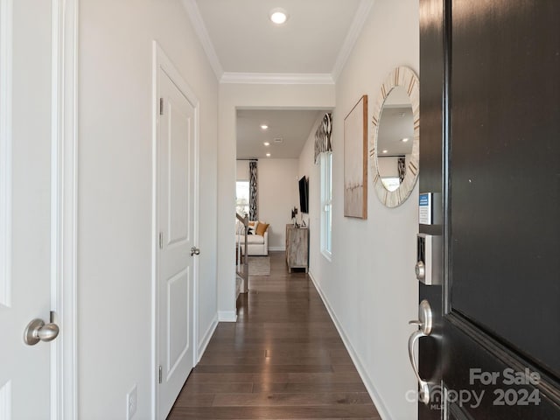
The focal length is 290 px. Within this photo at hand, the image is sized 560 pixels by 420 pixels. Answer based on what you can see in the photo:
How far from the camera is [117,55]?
3.78 ft

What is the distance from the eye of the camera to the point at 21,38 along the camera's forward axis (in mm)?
680

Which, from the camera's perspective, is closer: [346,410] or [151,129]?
[151,129]

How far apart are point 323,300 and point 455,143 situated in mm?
3477

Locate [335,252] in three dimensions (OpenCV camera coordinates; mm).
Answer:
(621, 474, 3217)

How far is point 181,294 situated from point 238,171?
22.1 ft

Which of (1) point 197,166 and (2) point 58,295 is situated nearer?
(2) point 58,295

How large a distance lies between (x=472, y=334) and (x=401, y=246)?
955 mm

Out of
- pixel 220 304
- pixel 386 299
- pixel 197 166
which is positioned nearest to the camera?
pixel 386 299

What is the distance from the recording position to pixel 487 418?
530 millimetres

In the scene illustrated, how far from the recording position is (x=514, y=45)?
1.54 feet

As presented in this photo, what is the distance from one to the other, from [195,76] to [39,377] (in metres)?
2.10

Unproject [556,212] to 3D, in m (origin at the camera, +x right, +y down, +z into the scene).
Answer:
(0.39, 0.00, 0.40)

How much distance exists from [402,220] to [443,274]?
2.78ft

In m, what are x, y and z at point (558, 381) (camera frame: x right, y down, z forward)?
(0.38, 0.24, 0.40)

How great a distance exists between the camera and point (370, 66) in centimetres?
200

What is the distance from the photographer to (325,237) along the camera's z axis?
4117 millimetres

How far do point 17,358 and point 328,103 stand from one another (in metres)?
3.15

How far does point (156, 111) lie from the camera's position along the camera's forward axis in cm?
150

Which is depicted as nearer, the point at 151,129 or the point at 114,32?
the point at 114,32

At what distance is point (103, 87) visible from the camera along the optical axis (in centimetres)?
105

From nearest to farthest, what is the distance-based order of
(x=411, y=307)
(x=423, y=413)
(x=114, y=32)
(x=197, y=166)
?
1. (x=423, y=413)
2. (x=114, y=32)
3. (x=411, y=307)
4. (x=197, y=166)

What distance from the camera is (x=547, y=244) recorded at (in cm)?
42
